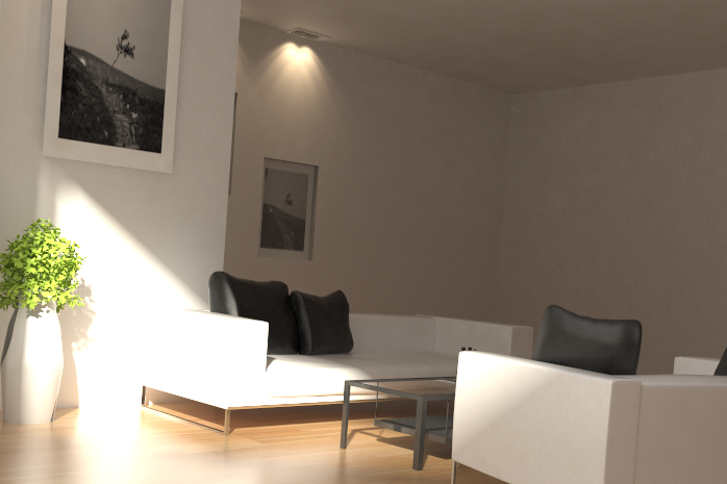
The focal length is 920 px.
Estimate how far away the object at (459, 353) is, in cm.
583.6
